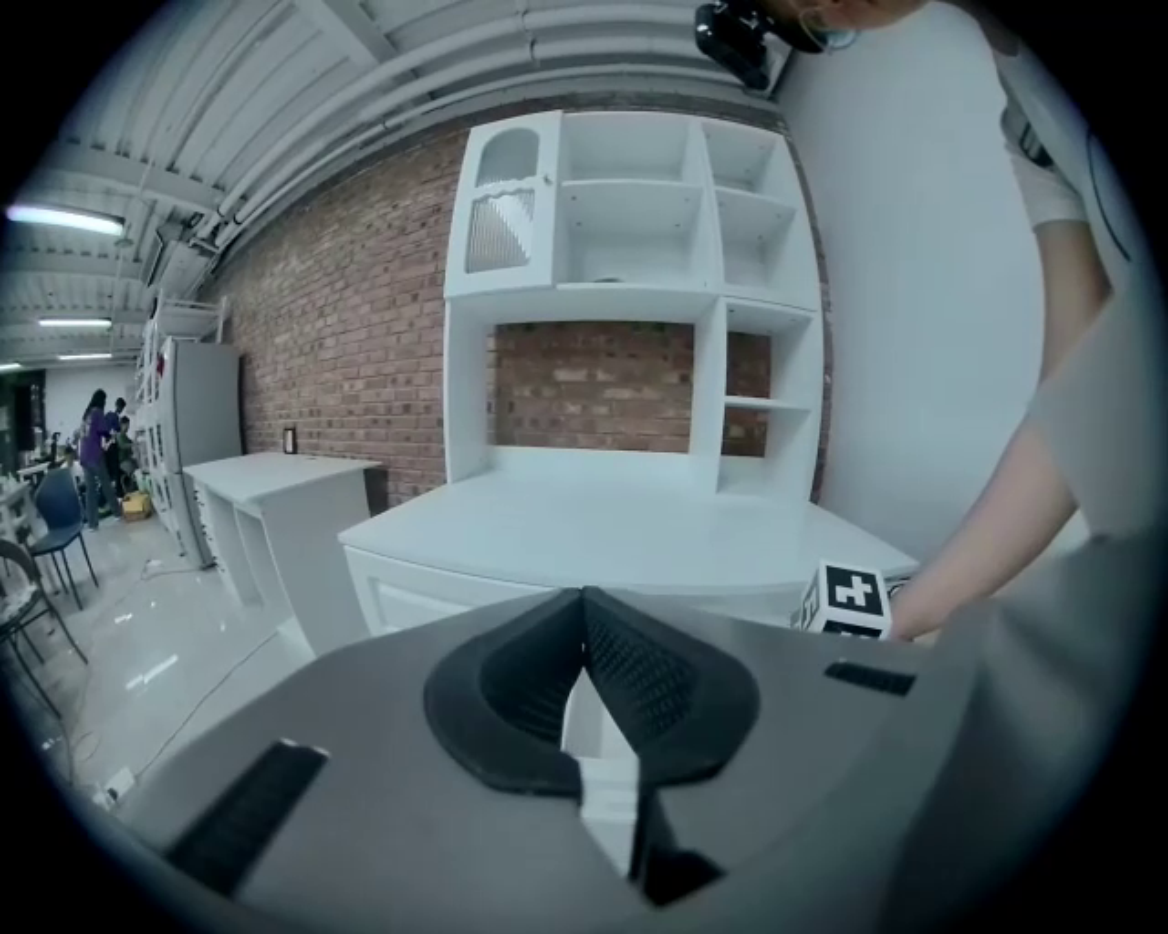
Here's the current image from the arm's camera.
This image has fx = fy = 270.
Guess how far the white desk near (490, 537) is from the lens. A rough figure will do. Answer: ~44 cm.
